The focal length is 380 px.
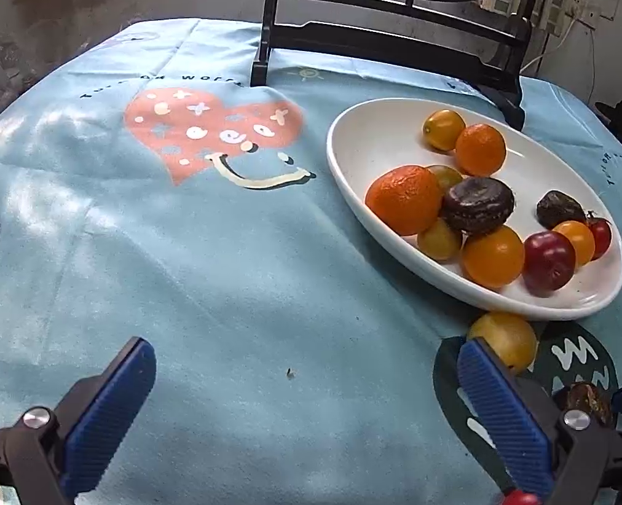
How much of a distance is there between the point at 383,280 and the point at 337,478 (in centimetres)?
11.1

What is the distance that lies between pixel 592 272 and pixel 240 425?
0.264m

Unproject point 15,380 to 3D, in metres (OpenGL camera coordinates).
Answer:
(-0.141, -0.064, -0.132)

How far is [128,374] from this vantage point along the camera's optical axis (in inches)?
3.66

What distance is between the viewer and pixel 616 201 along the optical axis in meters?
0.330

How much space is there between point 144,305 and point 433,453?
6.18 inches

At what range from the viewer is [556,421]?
0.068 m

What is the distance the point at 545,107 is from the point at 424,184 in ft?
1.661

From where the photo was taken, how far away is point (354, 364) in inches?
6.98

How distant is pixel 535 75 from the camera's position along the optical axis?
983 millimetres

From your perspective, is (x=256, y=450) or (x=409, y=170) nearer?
(x=256, y=450)

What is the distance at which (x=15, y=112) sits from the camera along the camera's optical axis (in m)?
0.259

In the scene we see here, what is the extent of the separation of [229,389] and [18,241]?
15.9cm

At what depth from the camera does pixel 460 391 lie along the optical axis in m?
0.175

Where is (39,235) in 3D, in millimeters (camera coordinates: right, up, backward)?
(-166, 8, -187)

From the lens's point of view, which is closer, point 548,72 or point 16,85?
point 16,85

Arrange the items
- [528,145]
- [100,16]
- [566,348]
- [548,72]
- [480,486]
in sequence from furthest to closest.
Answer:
[548,72] > [100,16] > [528,145] > [566,348] > [480,486]

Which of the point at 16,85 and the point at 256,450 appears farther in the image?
the point at 16,85

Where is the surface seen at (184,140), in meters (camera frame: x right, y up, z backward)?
(-0.099, 0.087, -0.274)

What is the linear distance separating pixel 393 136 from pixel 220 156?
0.153 m

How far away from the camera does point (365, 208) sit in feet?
0.662

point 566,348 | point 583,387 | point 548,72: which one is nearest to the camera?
point 583,387

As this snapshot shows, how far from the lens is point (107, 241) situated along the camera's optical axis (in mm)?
197
